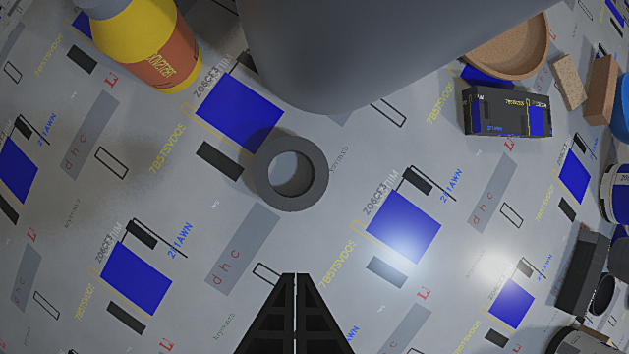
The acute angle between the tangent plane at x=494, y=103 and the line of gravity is 90 deg.
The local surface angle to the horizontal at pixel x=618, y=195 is 90 deg.
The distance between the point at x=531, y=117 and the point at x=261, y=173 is 0.234 meters.
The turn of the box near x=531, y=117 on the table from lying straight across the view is 1 deg.
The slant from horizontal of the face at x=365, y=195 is 0 deg.
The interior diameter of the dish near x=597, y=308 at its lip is 0.051 meters.
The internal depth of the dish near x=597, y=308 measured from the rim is 0.022 meters.
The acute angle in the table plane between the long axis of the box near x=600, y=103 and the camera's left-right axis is 60 deg.
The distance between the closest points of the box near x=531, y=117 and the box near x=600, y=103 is 0.089 meters.
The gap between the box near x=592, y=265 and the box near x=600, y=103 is 0.120 meters.
